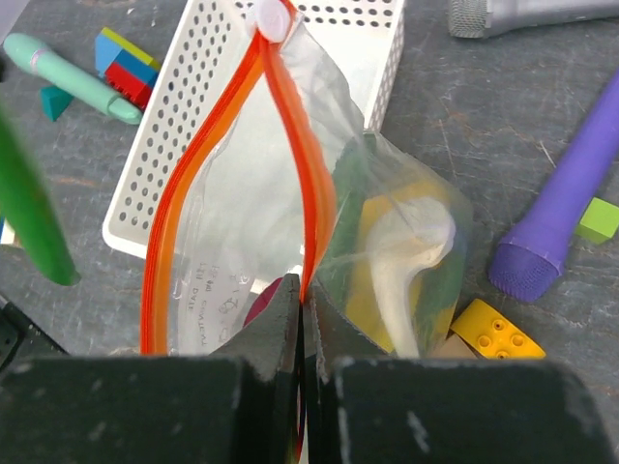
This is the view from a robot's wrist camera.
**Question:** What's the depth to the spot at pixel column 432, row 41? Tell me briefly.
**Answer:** Roughly 41.6 centimeters.

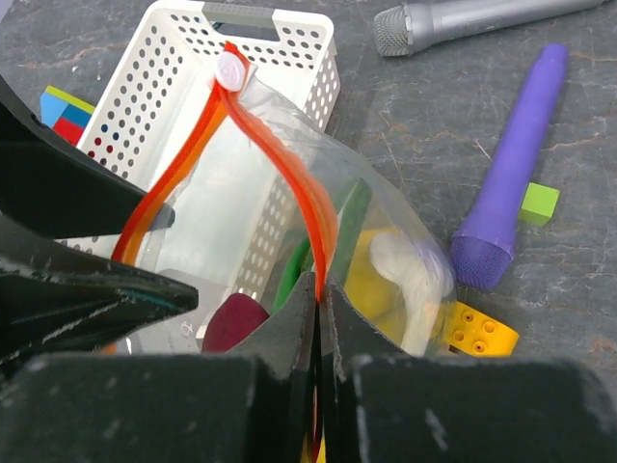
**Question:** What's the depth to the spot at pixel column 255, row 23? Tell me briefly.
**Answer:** Roughly 39.6 centimeters.

